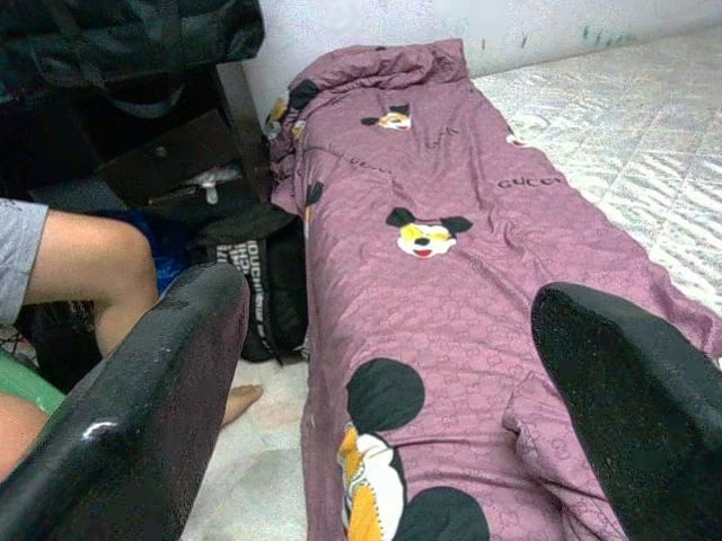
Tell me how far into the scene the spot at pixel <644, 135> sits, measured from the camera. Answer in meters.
0.892 meters
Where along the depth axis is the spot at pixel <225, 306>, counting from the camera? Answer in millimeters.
87 millimeters
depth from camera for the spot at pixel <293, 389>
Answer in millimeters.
1056 millimeters
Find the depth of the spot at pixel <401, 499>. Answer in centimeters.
42.2 centimeters
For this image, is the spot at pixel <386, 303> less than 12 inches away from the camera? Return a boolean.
false
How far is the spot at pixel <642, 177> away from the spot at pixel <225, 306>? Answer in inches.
34.5 inches
